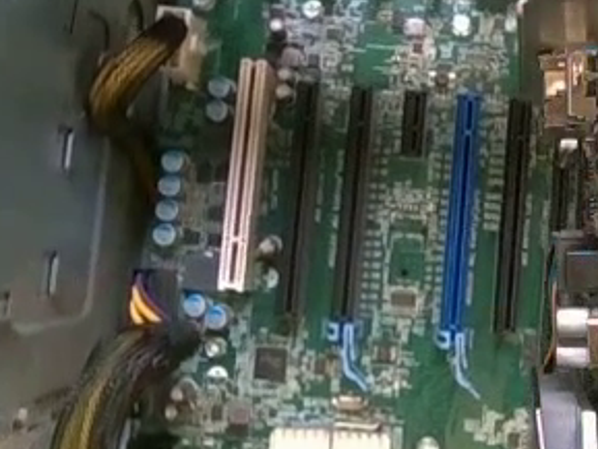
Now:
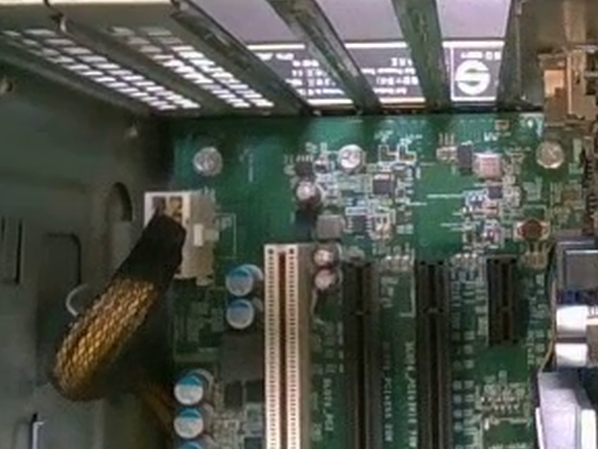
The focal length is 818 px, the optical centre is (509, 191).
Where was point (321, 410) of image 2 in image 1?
[269, 193]
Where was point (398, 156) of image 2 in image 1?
[348, 13]
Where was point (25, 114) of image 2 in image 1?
out of view
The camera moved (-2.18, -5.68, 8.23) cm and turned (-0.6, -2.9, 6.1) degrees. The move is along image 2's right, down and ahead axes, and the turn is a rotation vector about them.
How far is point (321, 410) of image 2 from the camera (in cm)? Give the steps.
In image 1: (269, 193)
Lens distortion: small
Corrected for the turn = (269, 193) rotated by (0.6, 2.9, -6.1) degrees = (314, 207)
Disparity in y = 207 − 410 = -203 px
Pixels from centre = 207 − 191 = 16 px
Depth = (focal length × move down − pixels from centre × move ahead) / disparity = (818 × (-5.68) − 16 × 8.23) / (-203) = (-4646.24 − 131.68) / (-203) = -4777.92 / (-203) = 23.5 cm
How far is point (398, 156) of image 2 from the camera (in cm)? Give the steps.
In image 1: (348, 13)
Lens distortion: small
Corrected for the turn = (348, 13) rotated by (0.6, 2.9, -6.1) degrees = (372, 22)
Disparity in y = 22 − 156 = -134 px
Pixels from centre = 22 − 191 = -169 px
Depth = (focal length × move down − pixels from centre × move ahead) / disparity = (818 × (-5.68) − (-169) × 8.23) / (-134) = (-4646.24 − (-1390.87)) / (-134) = -3255.37 / (-134) = 24.3 cm
